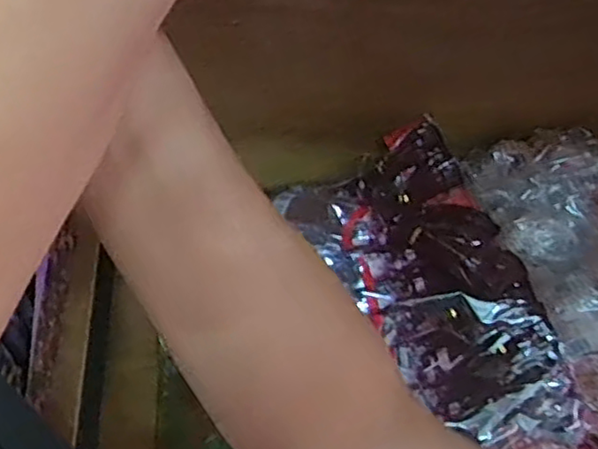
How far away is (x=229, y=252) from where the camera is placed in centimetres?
25.1

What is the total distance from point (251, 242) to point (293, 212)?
16.02 inches

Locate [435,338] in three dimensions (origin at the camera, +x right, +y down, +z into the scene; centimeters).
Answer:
(12.0, 10.1, 59.5)

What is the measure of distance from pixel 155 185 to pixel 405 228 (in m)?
0.440

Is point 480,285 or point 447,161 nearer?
point 480,285

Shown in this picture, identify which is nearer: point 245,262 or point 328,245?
point 245,262

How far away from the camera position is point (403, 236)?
0.639 meters

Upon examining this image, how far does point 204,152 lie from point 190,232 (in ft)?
0.098

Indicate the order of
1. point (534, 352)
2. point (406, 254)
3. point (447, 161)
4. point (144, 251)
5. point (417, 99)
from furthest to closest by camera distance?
point (417, 99)
point (447, 161)
point (406, 254)
point (534, 352)
point (144, 251)

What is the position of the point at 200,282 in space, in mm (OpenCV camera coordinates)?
(-37, 22, 254)

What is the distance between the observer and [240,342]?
270 millimetres

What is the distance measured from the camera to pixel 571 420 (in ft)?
1.915

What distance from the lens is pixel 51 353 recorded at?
1.687 feet

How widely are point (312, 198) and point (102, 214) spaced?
0.438 meters

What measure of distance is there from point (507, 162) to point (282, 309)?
0.530 meters

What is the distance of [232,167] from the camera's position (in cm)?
25.9

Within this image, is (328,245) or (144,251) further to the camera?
(328,245)

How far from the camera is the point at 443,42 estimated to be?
715 millimetres

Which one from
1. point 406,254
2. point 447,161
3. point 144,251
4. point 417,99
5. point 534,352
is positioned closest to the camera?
point 144,251

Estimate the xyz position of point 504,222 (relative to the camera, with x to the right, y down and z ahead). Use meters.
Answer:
(0.217, -0.002, 0.710)

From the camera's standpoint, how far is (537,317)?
1.925 ft

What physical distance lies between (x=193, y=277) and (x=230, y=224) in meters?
0.024

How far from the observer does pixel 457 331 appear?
23.38 inches
